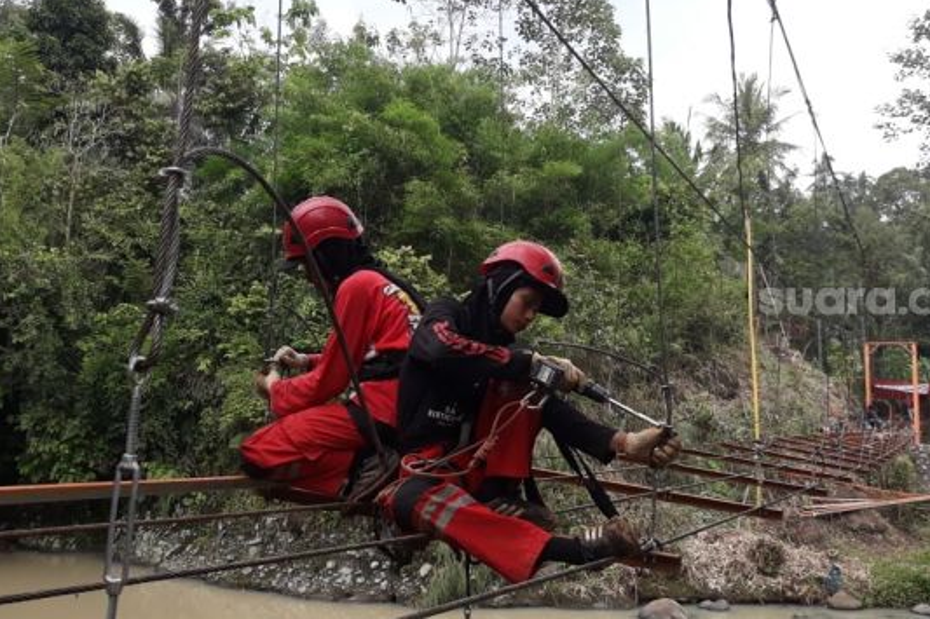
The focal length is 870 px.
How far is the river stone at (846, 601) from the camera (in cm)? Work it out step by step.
Endpoints: (826, 600), (862, 603)
Physical size ≈ 29.5 cm
Size in the image = √((862 − 826)² + (603 − 600)²) = 36 px
Depth = focal length × physical size / size in the image = 870 × 29.5 / 36 = 712.9 cm
